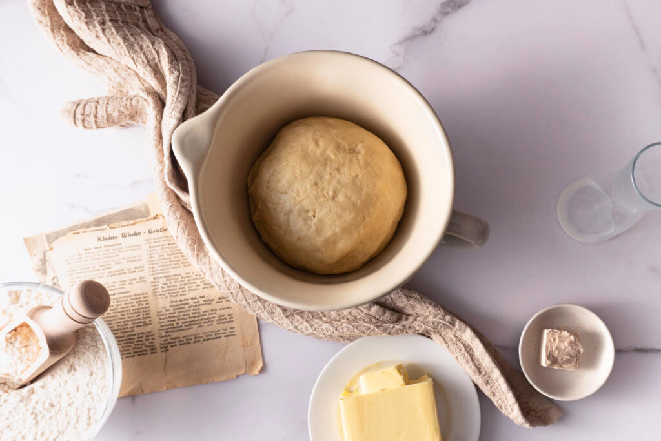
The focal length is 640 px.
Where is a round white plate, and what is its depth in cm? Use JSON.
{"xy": [588, 359], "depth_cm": 55.6}
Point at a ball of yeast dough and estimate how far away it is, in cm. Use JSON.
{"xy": [326, 194], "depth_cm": 45.2}
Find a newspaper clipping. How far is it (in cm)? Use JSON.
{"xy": [152, 300], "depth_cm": 57.7}
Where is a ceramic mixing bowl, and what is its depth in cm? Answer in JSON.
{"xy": [283, 104], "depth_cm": 46.7}
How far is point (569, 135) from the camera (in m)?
0.565
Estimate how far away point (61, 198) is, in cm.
58.9
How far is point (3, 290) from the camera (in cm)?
56.0
